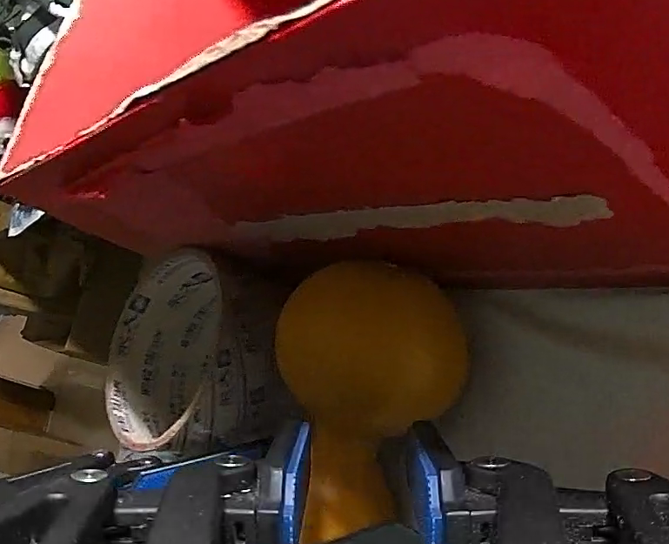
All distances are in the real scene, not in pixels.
Going straight from the spot at x=645, y=57 to the spot at x=571, y=184 covers 47 millimetres.
The direct distance between the spot at x=428, y=327 and the spot at x=447, y=69 works out to 97 millimetres.
Of the spot at x=571, y=184 and the spot at x=556, y=531, the one nearer the lens is the spot at x=556, y=531.
